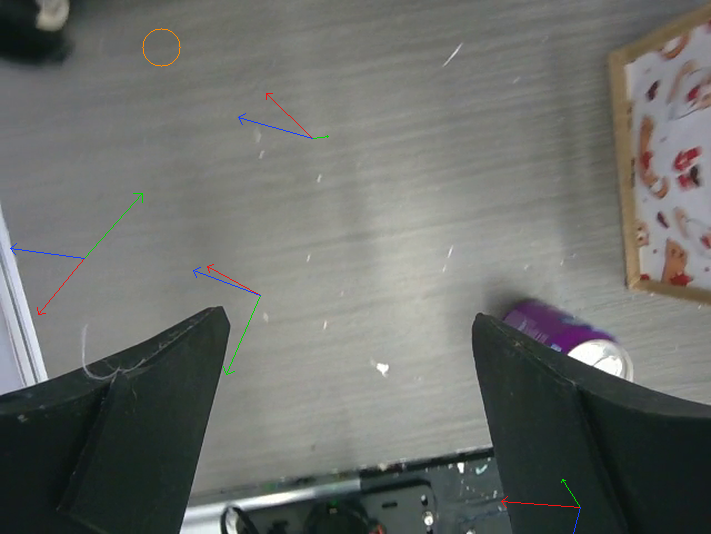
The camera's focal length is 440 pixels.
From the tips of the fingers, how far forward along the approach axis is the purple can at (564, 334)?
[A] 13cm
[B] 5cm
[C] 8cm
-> [C] 8cm
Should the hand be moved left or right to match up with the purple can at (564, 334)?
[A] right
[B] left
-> [A] right
